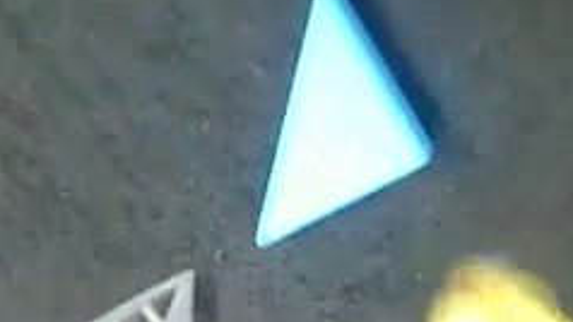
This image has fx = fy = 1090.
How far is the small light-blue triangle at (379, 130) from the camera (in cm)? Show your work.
Real size ~ 2.5 cm
Endpoints: (287, 108), (430, 143)
Size in the image = sqrt((430 - 287)**2 + (143 - 108)**2) = 147 px
Distance = focal length * real size / size in the image = 1090 * 2.5 / 147 = 18.5 cm
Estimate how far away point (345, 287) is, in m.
0.196
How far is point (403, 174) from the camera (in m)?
0.187
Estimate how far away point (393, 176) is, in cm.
18.7
